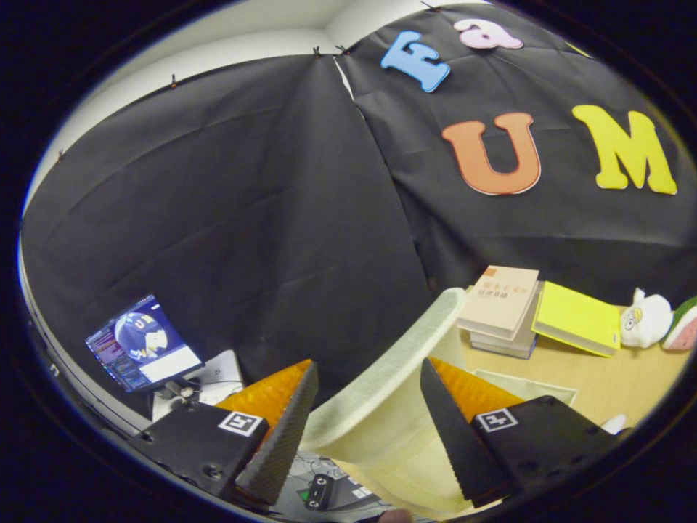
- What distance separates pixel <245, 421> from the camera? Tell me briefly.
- The camera is 6 centimeters from pixel <245, 421>.
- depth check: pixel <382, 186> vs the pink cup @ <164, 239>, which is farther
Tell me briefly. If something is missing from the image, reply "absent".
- absent
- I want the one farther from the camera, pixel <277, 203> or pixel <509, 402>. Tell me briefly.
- The farther one is pixel <277, 203>.
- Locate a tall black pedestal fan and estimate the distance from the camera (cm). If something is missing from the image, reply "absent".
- absent
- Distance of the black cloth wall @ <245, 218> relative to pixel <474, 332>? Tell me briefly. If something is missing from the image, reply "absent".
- They're about 76 centimeters apart.
